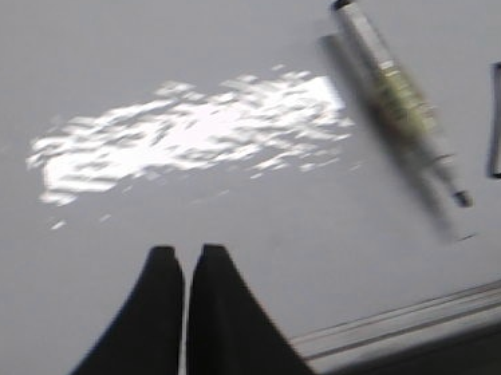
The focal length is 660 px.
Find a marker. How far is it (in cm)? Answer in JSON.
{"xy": [398, 99], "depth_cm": 34.2}
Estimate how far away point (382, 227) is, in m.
0.328
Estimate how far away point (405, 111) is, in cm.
34.0
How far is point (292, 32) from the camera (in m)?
0.380
